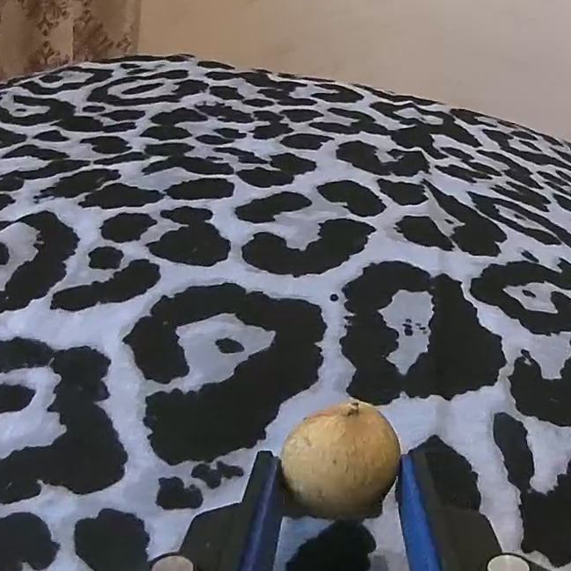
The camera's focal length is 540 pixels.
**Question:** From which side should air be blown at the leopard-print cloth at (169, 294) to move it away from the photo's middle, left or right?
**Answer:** right

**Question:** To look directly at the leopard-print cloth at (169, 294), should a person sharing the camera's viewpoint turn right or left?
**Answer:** left

